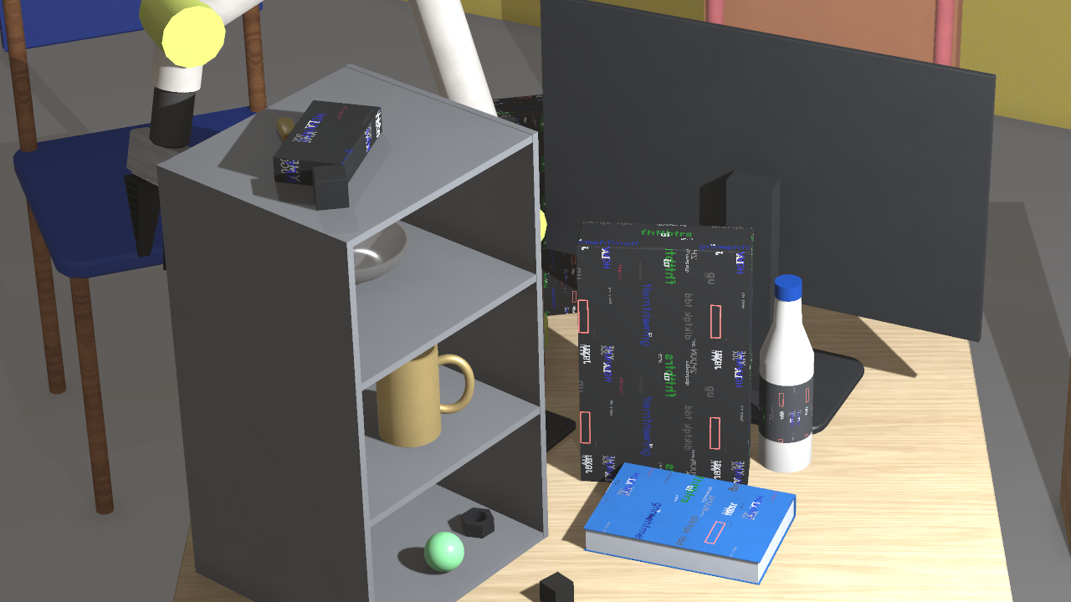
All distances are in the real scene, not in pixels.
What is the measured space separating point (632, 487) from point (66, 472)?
1837 mm

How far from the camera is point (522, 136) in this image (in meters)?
3.151

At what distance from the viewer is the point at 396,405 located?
3.233 metres

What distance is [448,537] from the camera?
130.93 inches

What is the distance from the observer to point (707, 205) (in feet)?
11.727

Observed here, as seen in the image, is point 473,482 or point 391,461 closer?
point 391,461

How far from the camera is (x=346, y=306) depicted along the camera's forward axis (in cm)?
301.2

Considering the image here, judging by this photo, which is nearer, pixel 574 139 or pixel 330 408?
pixel 330 408

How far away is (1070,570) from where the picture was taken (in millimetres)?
4762

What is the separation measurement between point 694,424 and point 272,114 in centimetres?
60.1

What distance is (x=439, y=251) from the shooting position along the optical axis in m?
3.282

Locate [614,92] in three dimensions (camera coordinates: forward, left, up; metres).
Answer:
(3.556, -0.090, 0.237)

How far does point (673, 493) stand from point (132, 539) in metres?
1.669

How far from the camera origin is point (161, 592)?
4768mm

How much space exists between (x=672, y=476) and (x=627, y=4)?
116.90 inches

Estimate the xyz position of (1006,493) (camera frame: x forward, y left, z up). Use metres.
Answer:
(4.943, -0.742, -0.304)

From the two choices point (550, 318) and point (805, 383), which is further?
point (550, 318)
